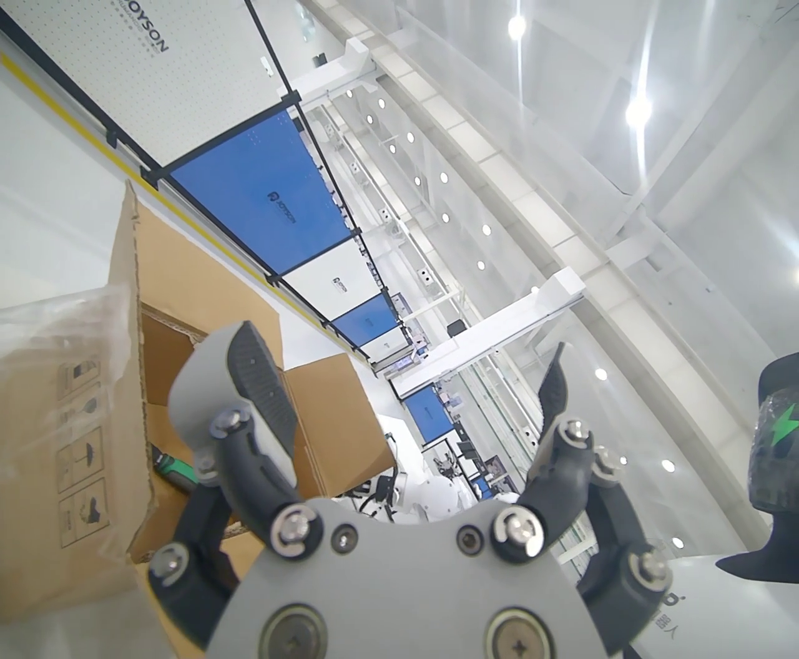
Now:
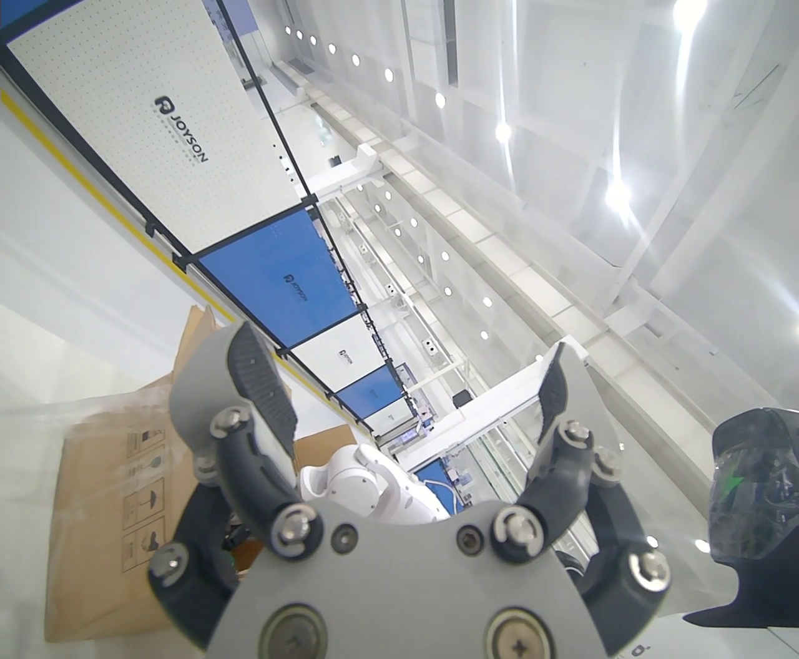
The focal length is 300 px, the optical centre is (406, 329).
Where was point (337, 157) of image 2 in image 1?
[322, 55]
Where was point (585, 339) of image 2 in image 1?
[584, 271]
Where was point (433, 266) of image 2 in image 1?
[431, 189]
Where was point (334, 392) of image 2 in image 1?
[330, 320]
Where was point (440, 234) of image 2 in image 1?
[439, 151]
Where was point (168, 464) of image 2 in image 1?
[104, 408]
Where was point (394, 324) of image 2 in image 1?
[388, 253]
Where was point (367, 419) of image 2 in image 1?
[363, 347]
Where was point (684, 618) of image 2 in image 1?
[717, 564]
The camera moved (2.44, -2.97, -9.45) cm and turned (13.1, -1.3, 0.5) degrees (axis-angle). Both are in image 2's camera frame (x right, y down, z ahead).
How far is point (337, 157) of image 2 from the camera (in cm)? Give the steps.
In image 1: (322, 55)
Lens distortion: too large to triangulate
Depth by eye ≈ 784.4 cm
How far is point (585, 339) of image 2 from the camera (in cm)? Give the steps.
In image 1: (584, 271)
Lens distortion: small
With the camera's turn undone = (584, 271) rotated by (-13.1, 1.3, -0.5) degrees = (590, 338)
Shift in x = 590 - 585 = 5 px, too small to triangulate
Depth by eye ≈ 516.6 cm
